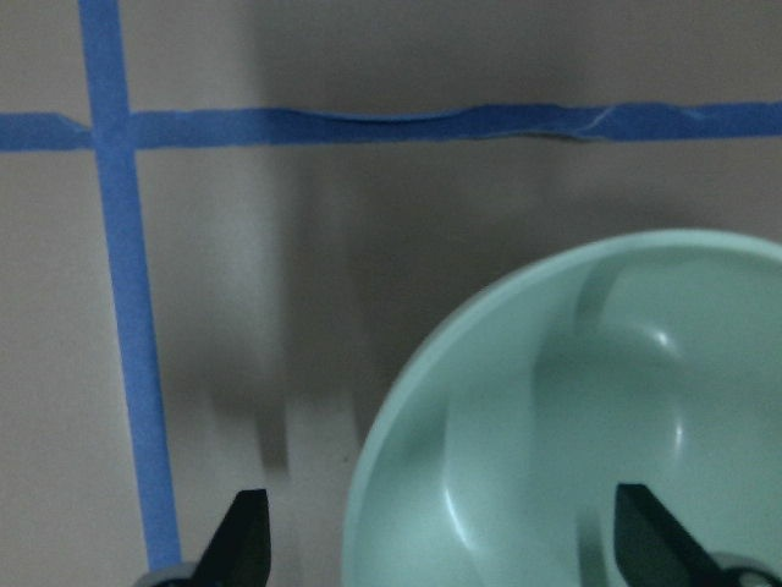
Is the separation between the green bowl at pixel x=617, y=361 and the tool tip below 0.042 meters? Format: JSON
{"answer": false}
